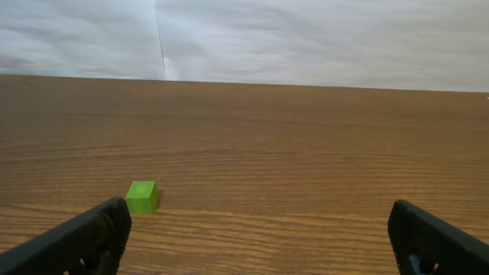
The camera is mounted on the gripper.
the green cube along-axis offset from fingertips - 15.6 cm
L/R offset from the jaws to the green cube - 13.4 cm left
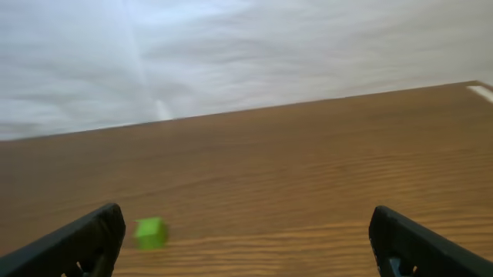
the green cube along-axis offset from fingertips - 14.2 cm
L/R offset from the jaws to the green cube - 11.8 cm left
